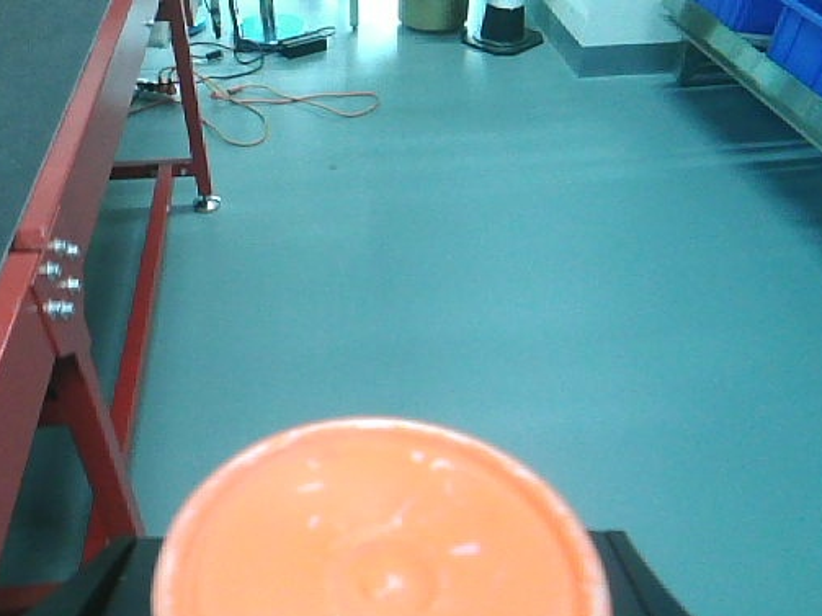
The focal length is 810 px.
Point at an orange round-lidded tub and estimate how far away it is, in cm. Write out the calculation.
Pixel: (381, 598)
Edges: (152, 601), (610, 601)
Apparent size = 610 - 152 = 458 px
Physical size ≈ 4.8 cm
Depth = focal length * physical size / apparent size = 810 * 4.8 / 458 = 8.5 cm
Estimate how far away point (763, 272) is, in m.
2.014
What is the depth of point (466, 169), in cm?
241.4
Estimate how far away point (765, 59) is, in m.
2.133
